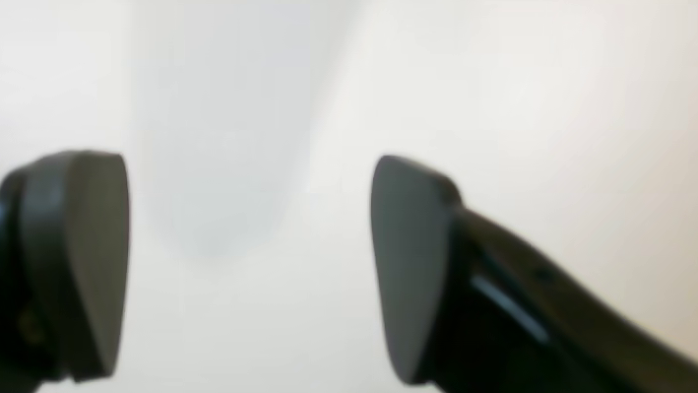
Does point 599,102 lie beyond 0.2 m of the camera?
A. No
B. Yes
B
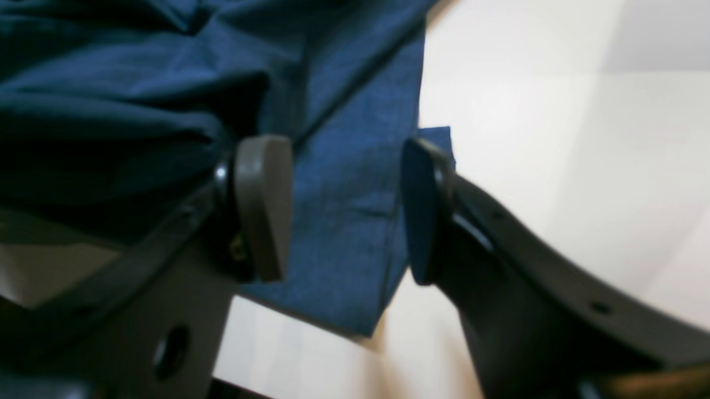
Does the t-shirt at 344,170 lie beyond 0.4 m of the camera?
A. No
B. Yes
A
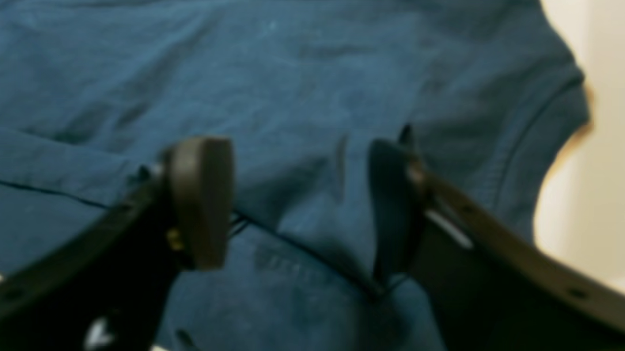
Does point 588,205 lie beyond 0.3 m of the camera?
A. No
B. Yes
A
